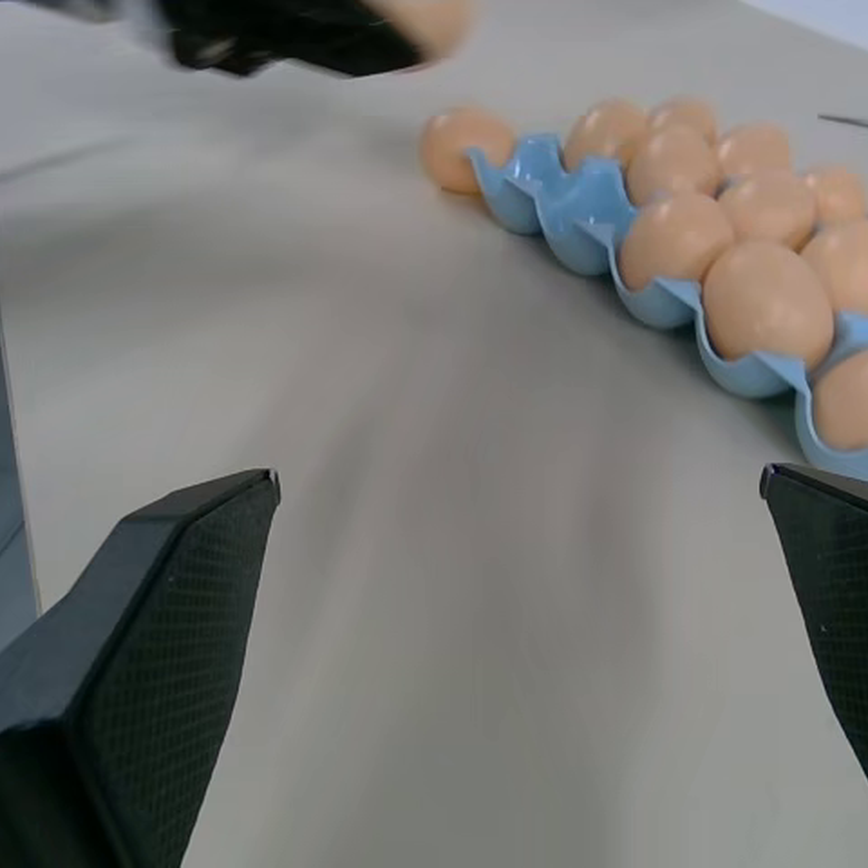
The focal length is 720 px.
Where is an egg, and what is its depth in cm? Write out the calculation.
Pixel: (765, 306)
Edge pixels: (704, 295), (830, 309)
Span in the image = √((830 - 704)² + (309 - 295)²) = 127 px
Real span ≈ 4.4 cm
Depth = focal length · real span / span in the image = 720 · 4.4 / 127 = 24.9 cm
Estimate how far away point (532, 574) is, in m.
0.200
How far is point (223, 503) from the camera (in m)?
0.084
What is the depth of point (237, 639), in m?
0.087
